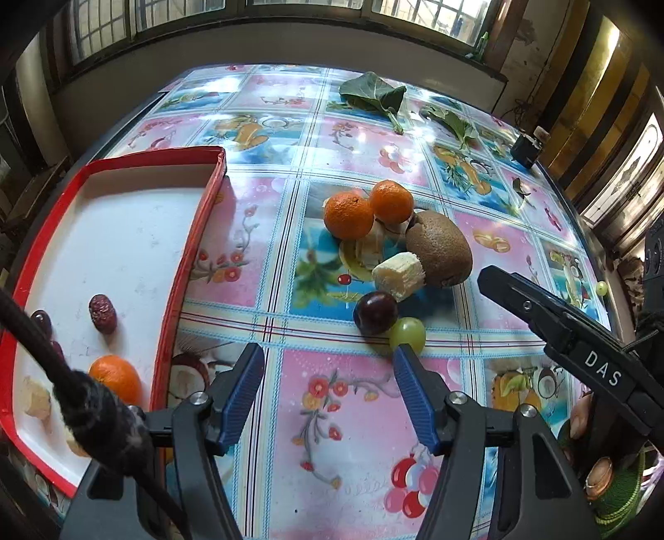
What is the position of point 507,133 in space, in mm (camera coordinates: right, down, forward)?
(397, -330, 395)

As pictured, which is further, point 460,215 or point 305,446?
point 460,215

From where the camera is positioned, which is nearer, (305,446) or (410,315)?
(305,446)

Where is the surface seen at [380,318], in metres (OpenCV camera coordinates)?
(0.030, 0.022, 0.145)

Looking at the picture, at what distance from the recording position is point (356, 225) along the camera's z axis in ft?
0.572

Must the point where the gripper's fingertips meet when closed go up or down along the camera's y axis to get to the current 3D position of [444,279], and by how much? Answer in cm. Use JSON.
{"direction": "up", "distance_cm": 3.6}

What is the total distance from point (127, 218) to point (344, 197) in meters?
0.194

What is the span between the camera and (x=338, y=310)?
0.546ft

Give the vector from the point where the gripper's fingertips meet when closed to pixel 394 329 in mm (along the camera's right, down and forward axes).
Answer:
(39, -6, 18)

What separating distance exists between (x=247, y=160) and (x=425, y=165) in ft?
0.656

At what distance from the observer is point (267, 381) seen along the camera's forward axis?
0.138 metres

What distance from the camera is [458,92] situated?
909mm

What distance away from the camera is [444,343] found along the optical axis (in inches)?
6.47

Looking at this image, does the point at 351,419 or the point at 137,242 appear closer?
the point at 351,419

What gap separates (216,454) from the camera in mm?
60

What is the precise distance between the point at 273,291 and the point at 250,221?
6.4cm

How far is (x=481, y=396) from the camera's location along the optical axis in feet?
0.482

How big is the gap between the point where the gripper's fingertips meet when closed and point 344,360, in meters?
0.026

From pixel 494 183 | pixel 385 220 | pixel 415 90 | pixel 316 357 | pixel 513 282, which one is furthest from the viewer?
pixel 415 90

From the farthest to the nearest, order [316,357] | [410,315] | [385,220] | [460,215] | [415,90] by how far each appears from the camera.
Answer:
[415,90], [460,215], [385,220], [410,315], [316,357]

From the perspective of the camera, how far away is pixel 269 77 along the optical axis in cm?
34.1

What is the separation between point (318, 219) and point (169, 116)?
0.317m

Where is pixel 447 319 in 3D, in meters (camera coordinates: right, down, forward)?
(0.087, 0.028, 0.174)

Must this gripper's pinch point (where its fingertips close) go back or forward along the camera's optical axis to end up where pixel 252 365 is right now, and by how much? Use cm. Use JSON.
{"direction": "back", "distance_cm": 3.1}

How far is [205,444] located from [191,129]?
1.134ft

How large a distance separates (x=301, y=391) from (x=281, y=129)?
0.909ft

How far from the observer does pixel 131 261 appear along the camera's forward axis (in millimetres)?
155
